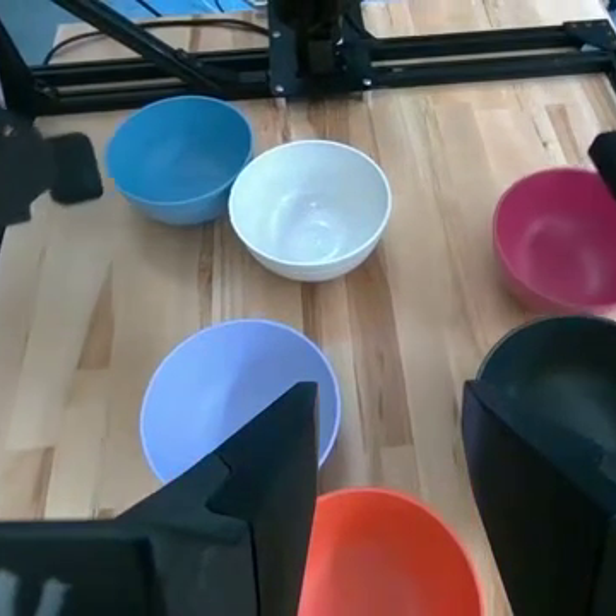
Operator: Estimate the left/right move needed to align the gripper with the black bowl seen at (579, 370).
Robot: Roughly 0.192 m right for the black bowl seen at (579, 370).
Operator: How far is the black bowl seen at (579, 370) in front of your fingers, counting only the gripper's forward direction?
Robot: Roughly 0.333 m.
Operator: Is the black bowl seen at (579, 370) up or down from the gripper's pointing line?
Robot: For pointing at the black bowl seen at (579, 370), the required vertical shift in the gripper frame is down.
